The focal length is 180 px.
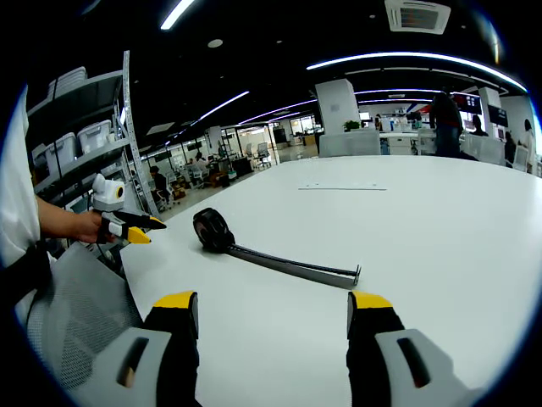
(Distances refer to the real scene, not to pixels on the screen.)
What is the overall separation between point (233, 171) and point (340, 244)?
451.9 centimetres

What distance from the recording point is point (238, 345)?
0.153m

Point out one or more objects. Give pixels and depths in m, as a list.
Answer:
- case (212, 230): 0.329 m

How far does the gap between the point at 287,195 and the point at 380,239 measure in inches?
13.97

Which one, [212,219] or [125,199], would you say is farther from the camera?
[125,199]

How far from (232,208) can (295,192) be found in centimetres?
21.6

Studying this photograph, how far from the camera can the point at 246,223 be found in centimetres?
44.8

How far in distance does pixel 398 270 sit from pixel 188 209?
75.4 cm

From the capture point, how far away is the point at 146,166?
452.7cm

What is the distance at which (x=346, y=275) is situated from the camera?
19.9 centimetres

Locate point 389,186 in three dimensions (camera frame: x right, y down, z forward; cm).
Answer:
(33.8, -6.8, 44.6)

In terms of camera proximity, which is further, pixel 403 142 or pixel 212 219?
pixel 403 142

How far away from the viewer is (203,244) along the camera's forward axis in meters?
0.376

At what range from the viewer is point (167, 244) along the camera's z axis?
17.25 inches

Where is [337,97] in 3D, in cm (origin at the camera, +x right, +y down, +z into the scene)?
(180.3, -317.1, 415.9)

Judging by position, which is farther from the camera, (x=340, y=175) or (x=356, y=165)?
(x=356, y=165)

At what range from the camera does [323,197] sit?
486mm

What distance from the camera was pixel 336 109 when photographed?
14.079 ft
